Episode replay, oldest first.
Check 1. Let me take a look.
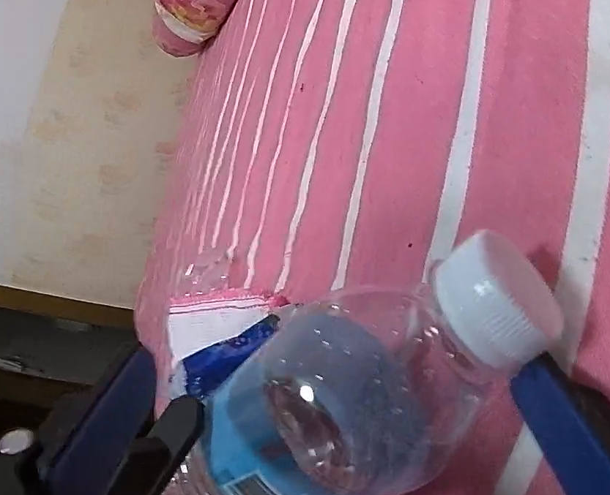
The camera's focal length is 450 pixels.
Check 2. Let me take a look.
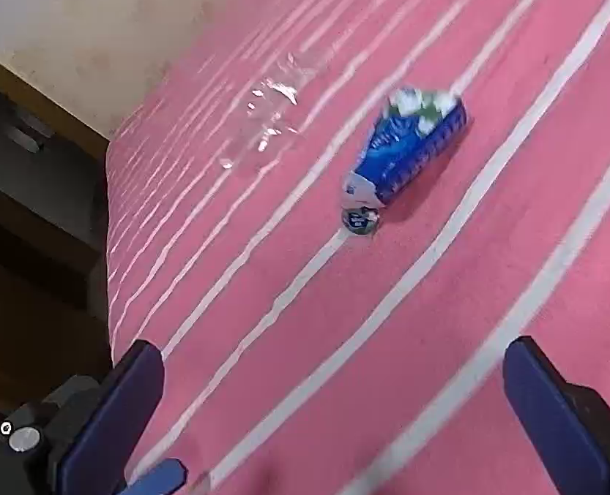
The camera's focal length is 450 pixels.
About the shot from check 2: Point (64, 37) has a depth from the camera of 132.1 centimetres.
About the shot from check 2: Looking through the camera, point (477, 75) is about 24.8 centimetres away.
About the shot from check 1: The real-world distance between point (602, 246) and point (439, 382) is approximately 5.2 centimetres.
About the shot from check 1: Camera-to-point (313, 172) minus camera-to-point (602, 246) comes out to 17.5 centimetres.
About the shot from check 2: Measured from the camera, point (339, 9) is 47.1 centimetres away.
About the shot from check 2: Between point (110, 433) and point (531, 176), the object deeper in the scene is point (531, 176).
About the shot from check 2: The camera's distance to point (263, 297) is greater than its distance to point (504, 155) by 8.9 centimetres.
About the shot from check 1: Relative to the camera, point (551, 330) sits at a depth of 8.8 centimetres.
